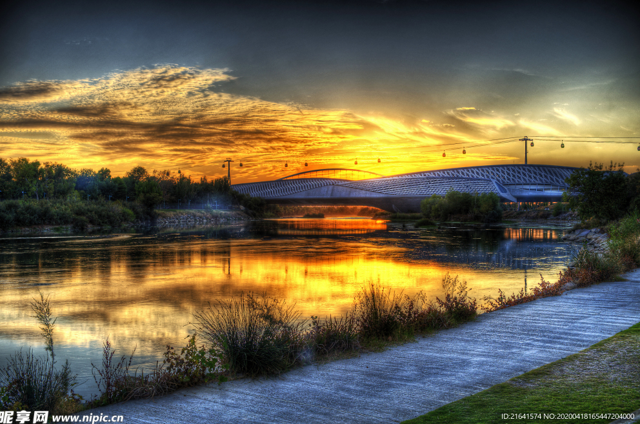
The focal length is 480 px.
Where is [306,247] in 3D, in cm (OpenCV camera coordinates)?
(-107, 273, 3663)

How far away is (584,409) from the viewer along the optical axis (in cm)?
565

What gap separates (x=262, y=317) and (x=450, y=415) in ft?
13.1

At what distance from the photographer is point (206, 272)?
74.5ft

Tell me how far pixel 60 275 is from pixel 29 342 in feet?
38.5

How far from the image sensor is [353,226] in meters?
77.9

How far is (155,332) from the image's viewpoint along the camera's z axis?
37.8ft

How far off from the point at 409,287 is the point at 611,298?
22.3 feet

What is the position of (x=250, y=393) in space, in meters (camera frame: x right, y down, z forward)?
(-0.94, 2.47, 6.47)

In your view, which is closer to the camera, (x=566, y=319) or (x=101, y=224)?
(x=566, y=319)

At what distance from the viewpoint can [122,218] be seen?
78886mm

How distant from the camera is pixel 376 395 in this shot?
6266 mm

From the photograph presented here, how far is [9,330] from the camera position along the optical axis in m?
11.9

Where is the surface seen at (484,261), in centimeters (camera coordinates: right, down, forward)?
(921, 279, 2681)

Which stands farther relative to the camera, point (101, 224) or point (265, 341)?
point (101, 224)

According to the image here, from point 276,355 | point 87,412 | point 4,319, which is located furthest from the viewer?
point 4,319

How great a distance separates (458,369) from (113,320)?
31.4ft

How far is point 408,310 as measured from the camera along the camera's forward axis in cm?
1030

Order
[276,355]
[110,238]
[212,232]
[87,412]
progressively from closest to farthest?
[87,412]
[276,355]
[110,238]
[212,232]

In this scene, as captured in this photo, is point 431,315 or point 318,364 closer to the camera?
point 318,364

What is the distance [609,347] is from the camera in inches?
324

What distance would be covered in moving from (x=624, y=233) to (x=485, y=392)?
2437cm

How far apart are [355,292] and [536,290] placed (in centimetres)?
584
